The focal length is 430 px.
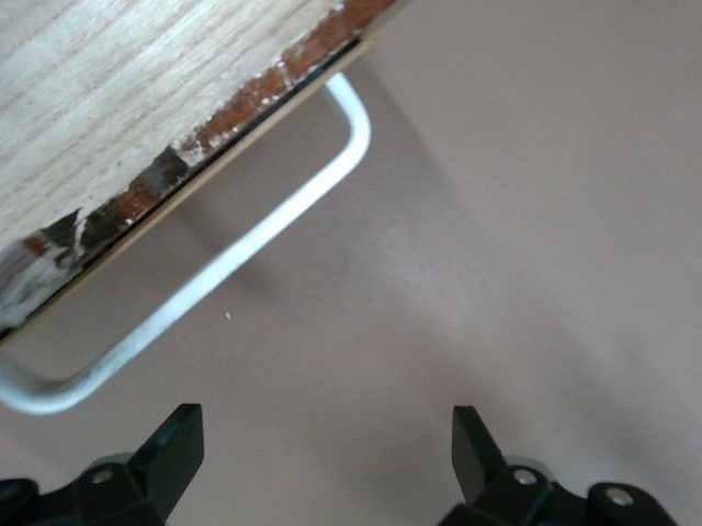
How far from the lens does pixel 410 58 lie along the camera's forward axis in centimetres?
30.6

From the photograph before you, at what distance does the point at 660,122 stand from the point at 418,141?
0.724 ft

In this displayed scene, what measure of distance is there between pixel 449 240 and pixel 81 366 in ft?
0.915

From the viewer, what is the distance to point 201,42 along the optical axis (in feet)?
0.529

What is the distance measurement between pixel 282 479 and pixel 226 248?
18.7cm

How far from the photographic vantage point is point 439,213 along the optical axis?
1.078 ft

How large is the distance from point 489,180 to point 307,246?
15.2 cm

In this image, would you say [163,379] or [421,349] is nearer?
[163,379]

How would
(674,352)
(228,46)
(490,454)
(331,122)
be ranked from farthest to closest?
1. (674,352)
2. (331,122)
3. (228,46)
4. (490,454)

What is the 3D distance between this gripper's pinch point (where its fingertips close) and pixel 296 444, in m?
0.186

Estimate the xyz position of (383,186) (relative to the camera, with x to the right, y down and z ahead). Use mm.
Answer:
(21, -60, 316)

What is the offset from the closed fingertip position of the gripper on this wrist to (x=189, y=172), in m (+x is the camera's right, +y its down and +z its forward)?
(-0.055, -0.100, 0.002)

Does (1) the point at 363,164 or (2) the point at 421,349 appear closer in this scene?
(1) the point at 363,164

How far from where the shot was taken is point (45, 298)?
0.551ft

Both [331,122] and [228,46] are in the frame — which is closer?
[228,46]

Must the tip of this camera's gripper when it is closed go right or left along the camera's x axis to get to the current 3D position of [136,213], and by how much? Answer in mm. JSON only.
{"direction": "left", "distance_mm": 75}

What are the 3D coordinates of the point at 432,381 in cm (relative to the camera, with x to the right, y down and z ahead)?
(6.4, 9.4, 34.9)

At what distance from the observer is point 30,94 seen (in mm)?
152

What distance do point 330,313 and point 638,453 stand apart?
1.123ft

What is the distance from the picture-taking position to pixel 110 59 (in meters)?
0.155

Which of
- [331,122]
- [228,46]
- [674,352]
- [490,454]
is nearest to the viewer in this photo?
[490,454]

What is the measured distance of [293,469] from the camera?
0.333m

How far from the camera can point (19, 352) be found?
0.278 meters

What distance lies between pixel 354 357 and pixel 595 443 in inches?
10.04

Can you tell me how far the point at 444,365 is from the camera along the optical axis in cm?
34.9

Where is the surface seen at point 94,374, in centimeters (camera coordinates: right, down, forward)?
(-12.7, 5.2, 20.7)

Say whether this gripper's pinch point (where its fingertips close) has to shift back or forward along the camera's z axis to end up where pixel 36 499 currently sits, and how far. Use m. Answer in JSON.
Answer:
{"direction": "back", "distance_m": 0.060}
